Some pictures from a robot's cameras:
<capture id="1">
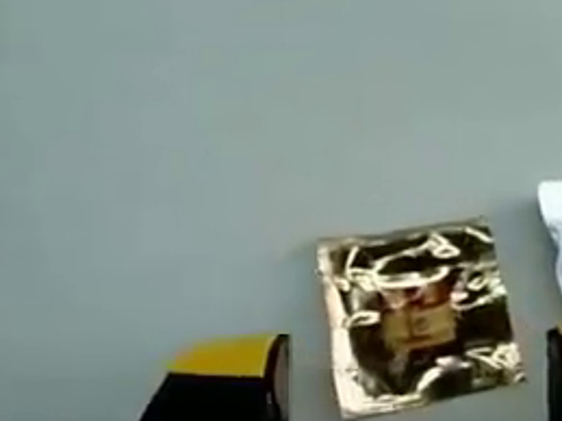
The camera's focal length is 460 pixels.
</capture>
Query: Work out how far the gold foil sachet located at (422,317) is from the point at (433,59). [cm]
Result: 11.5
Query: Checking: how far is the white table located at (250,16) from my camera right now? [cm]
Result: 21.6
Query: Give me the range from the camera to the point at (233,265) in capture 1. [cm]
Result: 16.7
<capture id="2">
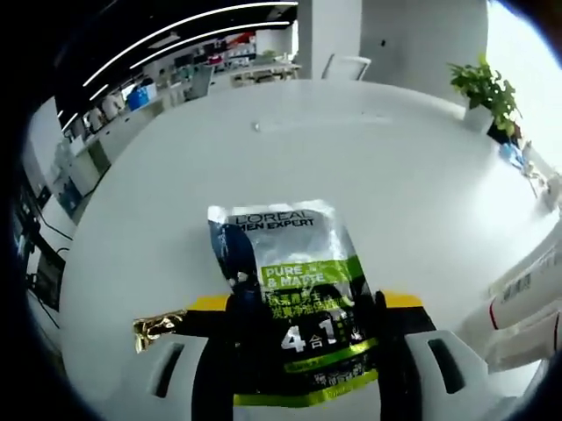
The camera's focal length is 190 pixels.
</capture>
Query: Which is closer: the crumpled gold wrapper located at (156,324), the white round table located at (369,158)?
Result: crumpled gold wrapper
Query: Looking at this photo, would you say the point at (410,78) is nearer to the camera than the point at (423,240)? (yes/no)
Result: No
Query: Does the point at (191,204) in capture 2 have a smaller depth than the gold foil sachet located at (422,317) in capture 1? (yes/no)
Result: No
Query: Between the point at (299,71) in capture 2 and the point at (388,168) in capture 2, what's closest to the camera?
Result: point at (388,168) in capture 2
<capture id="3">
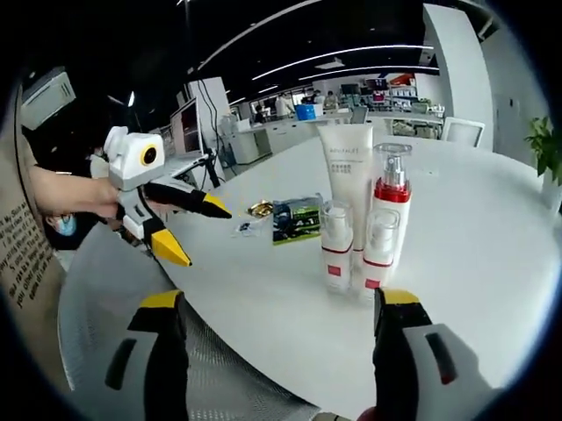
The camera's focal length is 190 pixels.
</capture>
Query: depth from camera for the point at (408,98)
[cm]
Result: 315.3
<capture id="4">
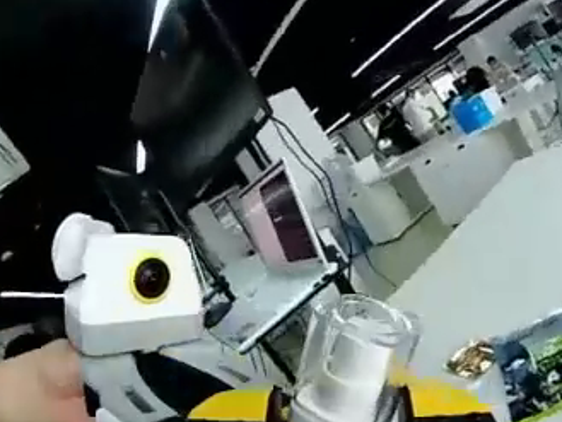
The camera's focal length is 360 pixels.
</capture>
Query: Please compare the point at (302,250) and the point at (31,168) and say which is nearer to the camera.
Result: point at (302,250)
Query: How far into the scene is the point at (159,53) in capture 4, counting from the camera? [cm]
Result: 74.3
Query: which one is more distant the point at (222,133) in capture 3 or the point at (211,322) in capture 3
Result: point at (222,133) in capture 3
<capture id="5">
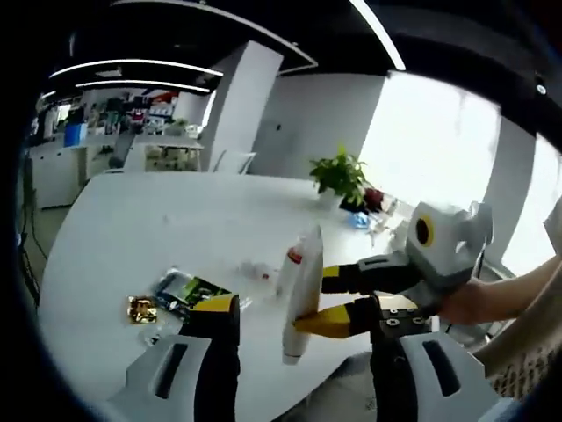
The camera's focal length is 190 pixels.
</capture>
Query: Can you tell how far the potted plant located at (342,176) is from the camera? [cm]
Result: 102.6
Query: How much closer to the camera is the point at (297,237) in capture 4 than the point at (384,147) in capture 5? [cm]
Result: 133.5
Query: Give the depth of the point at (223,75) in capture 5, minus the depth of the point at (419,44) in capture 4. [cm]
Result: -270.1
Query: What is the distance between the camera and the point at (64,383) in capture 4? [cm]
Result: 16.9
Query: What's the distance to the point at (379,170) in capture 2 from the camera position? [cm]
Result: 21.5
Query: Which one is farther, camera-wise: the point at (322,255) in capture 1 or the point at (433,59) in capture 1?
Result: point at (433,59) in capture 1
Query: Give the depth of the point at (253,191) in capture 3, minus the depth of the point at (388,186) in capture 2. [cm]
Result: 36.8
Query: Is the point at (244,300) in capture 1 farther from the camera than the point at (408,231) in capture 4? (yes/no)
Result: No
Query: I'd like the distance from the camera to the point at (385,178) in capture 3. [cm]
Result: 15.4
